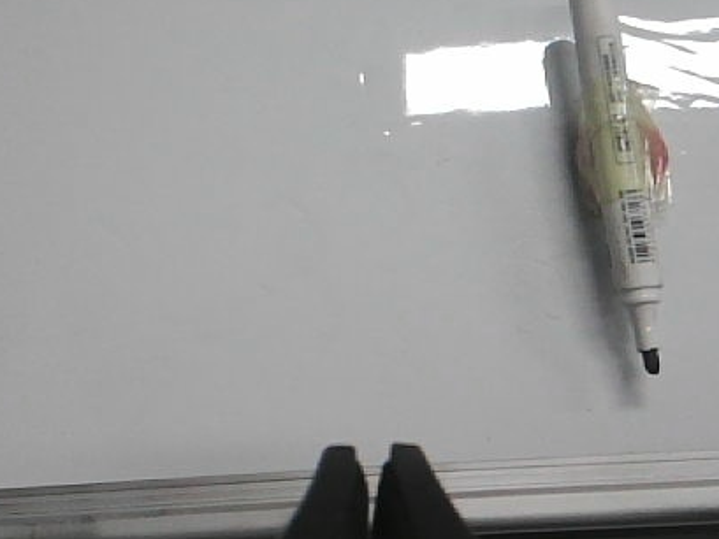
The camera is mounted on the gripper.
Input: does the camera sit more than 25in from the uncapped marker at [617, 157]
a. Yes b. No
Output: b
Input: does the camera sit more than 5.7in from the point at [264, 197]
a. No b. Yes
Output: b
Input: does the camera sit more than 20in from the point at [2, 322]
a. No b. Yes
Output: a
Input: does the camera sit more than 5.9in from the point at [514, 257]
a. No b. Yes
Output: b
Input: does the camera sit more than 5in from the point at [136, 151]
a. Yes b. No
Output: a
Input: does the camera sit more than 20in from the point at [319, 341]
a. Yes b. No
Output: b
